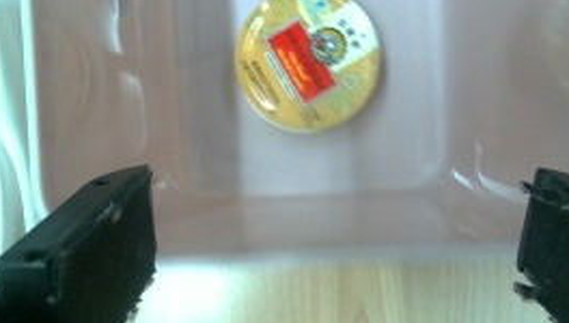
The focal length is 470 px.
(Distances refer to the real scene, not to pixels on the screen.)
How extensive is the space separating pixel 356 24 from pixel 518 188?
0.123 meters

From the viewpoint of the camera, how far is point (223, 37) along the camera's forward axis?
256 millimetres

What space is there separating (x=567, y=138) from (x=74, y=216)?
25.4cm

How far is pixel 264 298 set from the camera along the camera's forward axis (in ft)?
0.846

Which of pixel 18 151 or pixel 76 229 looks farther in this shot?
pixel 18 151

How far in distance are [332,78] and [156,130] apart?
10.0 centimetres

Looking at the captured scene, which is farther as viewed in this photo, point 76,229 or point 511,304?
point 511,304

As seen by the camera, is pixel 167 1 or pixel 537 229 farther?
pixel 167 1

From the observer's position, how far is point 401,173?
0.252 m

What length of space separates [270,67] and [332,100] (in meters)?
0.037

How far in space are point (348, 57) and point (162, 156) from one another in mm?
113

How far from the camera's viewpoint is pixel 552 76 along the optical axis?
0.246 m

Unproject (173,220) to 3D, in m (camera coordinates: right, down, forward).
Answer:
(-0.061, 0.033, 0.258)

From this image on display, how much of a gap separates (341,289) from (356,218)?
40mm

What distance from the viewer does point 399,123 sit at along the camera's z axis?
251 millimetres

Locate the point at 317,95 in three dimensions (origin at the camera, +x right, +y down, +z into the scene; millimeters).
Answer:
(18, -34, 245)

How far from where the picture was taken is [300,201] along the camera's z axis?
255mm

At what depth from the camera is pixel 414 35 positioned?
0.819 feet

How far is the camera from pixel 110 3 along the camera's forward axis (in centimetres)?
25.5

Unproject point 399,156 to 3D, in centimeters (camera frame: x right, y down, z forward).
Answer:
(6.2, -0.3, 25.2)

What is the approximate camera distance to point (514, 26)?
24.7cm
